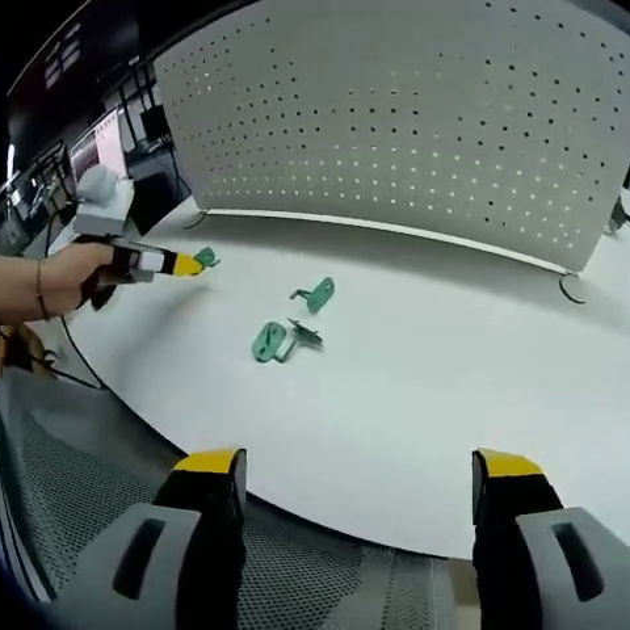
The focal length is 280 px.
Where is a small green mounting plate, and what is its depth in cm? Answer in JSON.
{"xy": [273, 334], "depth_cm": 28.2}
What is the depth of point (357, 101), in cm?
25.4
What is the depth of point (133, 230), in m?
2.040
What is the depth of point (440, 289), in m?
0.313
